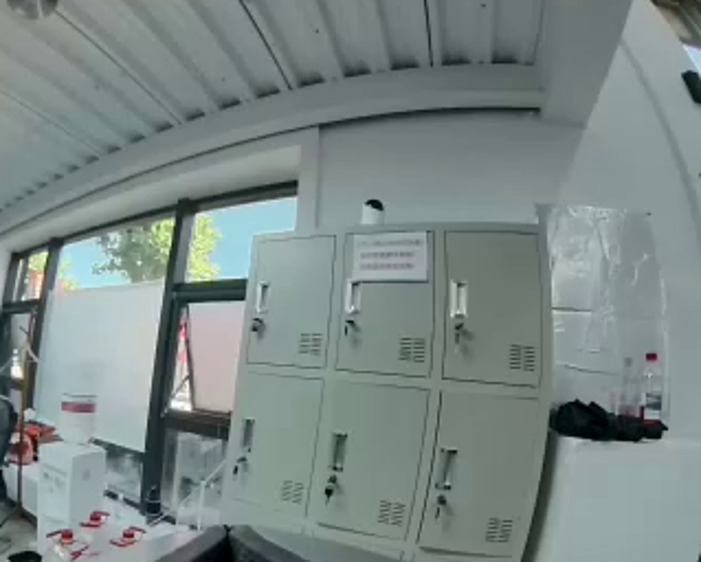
the surface at (372,207) depth value ... 1.16m
line length the surface at (372,207) to the surface at (170,207) ... 1.86m
the surface at (506,244) to the surface at (385,490) straight line ... 0.78m
deeper of the surface at (42,299) and the surface at (196,161) ... the surface at (42,299)
